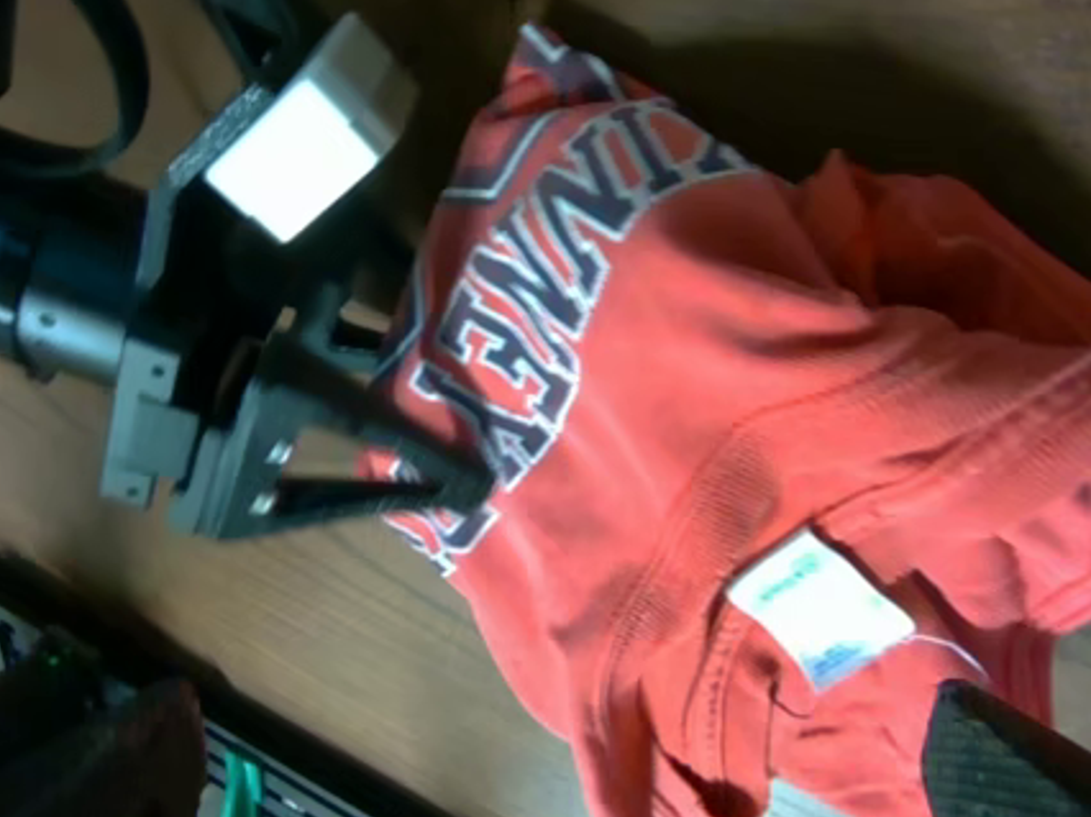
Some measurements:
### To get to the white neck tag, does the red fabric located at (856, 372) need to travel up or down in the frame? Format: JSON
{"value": "down"}

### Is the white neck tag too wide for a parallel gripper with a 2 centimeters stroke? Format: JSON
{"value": true}

